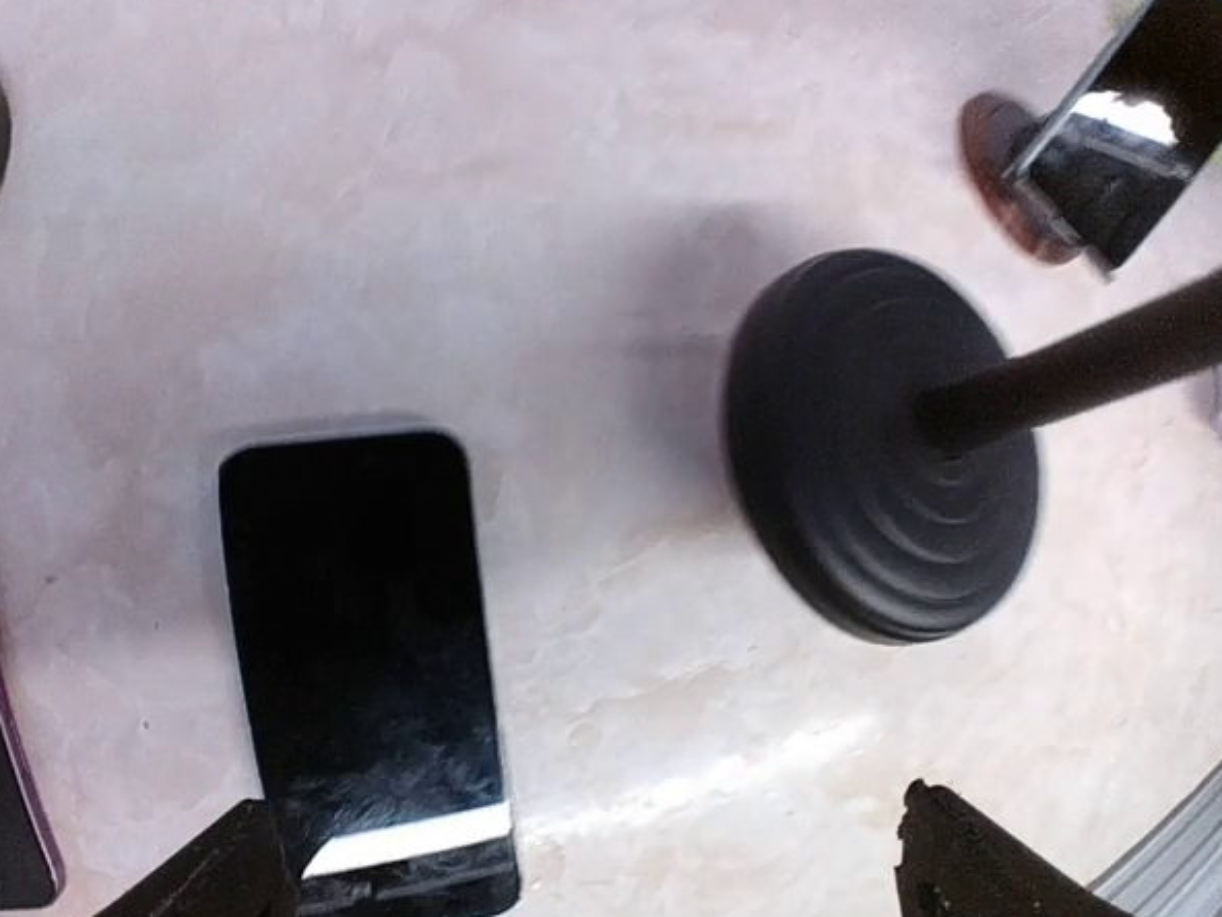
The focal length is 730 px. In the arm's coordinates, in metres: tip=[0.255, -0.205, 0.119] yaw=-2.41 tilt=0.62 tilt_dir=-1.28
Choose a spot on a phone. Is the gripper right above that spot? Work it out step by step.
Phone: at (349, 533)
Where the gripper would land: (481, 706)
Error right in the image ≈ -0.034 m
Error up in the image ≈ 0.048 m
Image right, in the arm's axes = (cos(yaw), sin(yaw)) = (cos(-2.41), sin(-2.41)) = (-0.744, -0.668)
Image up, in the arm's axes = (-sin(yaw), cos(yaw)) = (0.668, -0.744)
Move = error right × image right + error up × image up = -0.034 × (-0.744, -0.668) + 0.048 × (0.668, -0.744) = (0.057, -0.013) m
Goal = tip + move = (0.255, -0.205) + (0.057, -0.013) = (0.312, -0.218) m
Distance to move = √(0.057² + (-0.013)²) = 0.058 m
Lined up (within 0.02 m)? 0.058 ≥ 0.02, so no
